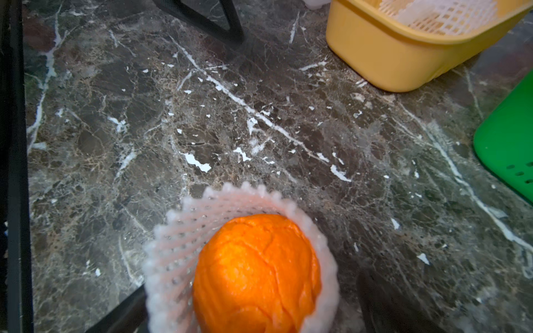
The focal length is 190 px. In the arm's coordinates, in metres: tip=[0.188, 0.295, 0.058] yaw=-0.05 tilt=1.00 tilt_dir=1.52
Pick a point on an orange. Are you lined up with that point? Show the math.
Orange: at (256, 274)
Spot straight below the gripper: (265, 277)
Gap right in the picture ≈ -0.004 m
Gap up in the picture ≈ 0.000 m
Picture right, in the arm's axes = (cos(yaw), sin(yaw)) = (cos(-0.05), sin(-0.05)) = (0.999, -0.050)
Picture up, in the arm's axes = (-sin(yaw), cos(yaw)) = (0.050, 0.999)
Move = gap right · picture right + gap up · picture up = -0.004 · (0.999, -0.050) + 0.000 · (0.050, 0.999) = (-0.004, 0.000) m
New position = tip + move = (0.188, 0.295) + (-0.004, 0.000) = (0.184, 0.295) m
Length of the move = √((-0.004)² + 0.000²) = 0.004 m
Lined up (within 0.02 m)? 0.004 < 0.02, so yes
